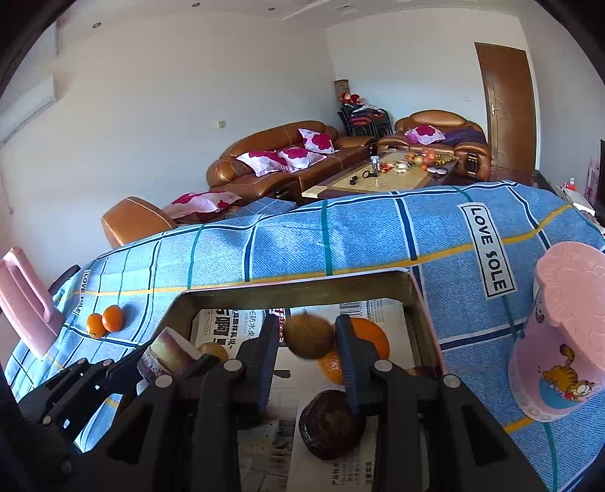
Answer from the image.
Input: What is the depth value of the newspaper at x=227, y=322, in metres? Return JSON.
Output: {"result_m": 0.201}
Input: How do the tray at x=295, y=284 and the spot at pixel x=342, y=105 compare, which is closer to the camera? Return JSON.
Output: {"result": "tray at x=295, y=284"}
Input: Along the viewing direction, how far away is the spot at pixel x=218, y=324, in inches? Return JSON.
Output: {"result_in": 7.9}
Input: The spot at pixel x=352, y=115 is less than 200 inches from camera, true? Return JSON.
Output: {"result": true}
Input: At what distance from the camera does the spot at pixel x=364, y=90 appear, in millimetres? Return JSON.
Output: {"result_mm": 3148}
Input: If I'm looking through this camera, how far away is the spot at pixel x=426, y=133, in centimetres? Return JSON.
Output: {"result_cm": 239.4}
